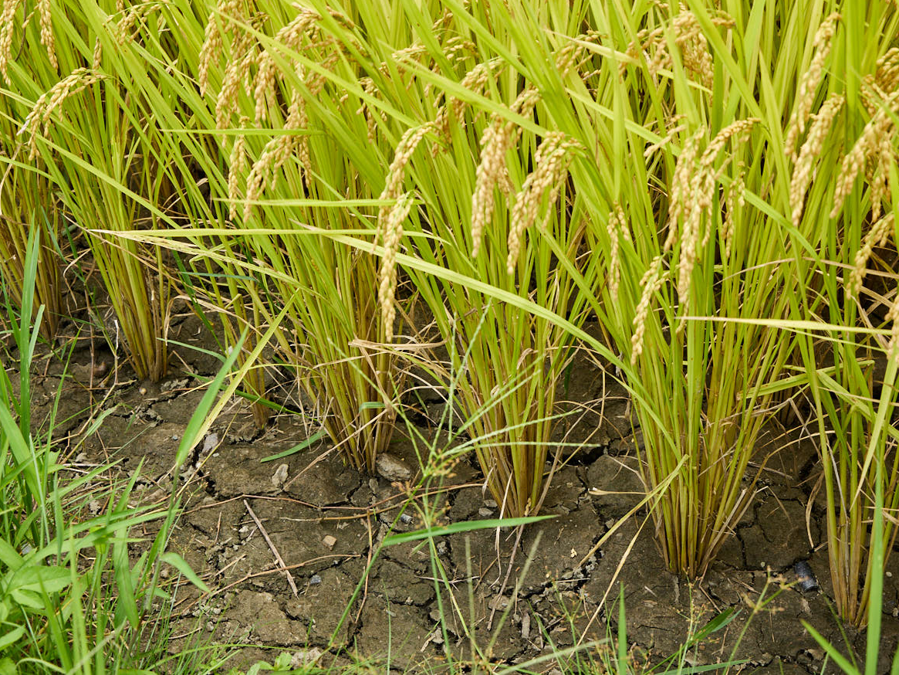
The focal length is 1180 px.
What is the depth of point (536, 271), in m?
1.509
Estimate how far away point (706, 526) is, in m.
1.597
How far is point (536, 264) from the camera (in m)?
1.520
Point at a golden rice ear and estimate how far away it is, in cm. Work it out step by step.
Pixel: (396, 222)
Edges: (385, 337), (408, 130)
Size in the image = √((408 − 385)² + (337 − 130)²) = 208 px
Actual size ≈ 20.0 cm
Distance from the camera = focal length × actual size ÷ size in the image = 1180 × 20.0 ÷ 208 = 113.5 cm
